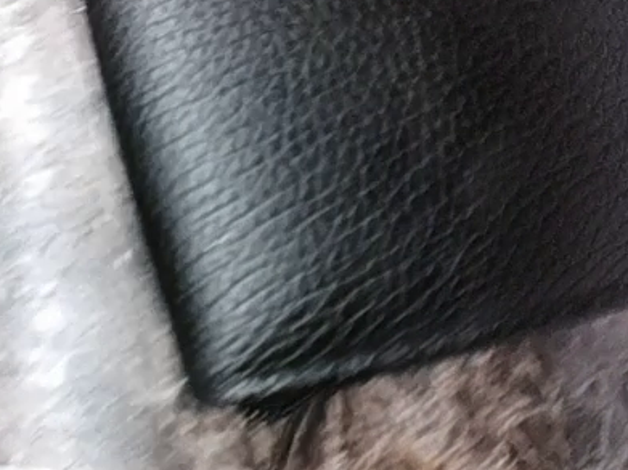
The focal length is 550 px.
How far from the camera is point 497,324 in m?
0.070

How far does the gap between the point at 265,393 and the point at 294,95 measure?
0.041 meters

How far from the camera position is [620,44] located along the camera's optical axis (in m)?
0.073

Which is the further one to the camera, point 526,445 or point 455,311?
point 526,445

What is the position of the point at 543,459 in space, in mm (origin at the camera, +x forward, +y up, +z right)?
(98, -44, 47)

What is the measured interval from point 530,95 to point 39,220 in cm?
8.7

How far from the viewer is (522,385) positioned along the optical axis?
98 mm

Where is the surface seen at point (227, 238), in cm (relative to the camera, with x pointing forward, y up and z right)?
(7.2, 0.0, -1.1)

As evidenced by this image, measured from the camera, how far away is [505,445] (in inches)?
3.85

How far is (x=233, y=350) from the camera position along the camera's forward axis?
2.82 inches

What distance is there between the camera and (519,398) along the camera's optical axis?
0.098 m

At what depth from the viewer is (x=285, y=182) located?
73 mm

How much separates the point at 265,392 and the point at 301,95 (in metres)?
0.040

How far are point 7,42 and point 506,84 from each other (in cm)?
9.3

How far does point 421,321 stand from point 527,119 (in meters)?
0.031

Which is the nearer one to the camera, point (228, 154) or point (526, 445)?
point (228, 154)

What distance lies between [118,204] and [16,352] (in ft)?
0.118

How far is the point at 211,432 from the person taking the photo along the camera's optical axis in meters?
0.096

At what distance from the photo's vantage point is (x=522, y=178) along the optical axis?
0.071 m

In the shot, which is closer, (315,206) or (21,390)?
(315,206)

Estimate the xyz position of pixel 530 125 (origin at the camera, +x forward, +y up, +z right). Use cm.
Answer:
(7.2, 1.5, 3.0)
